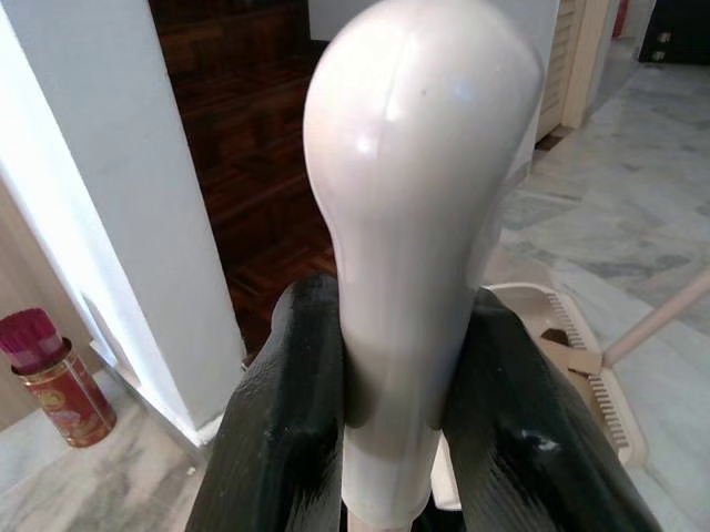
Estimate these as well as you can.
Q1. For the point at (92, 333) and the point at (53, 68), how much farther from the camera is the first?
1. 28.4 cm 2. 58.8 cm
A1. 2

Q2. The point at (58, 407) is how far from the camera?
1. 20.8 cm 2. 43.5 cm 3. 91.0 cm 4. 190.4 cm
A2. 3

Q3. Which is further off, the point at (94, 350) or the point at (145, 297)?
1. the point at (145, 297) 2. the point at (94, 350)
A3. 2

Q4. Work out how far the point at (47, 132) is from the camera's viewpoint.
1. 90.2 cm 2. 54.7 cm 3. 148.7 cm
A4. 2

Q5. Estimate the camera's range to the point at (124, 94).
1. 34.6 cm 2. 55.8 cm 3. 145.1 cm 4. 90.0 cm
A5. 2

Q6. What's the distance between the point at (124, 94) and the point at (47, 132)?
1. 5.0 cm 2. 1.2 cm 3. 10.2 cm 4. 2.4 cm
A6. 3

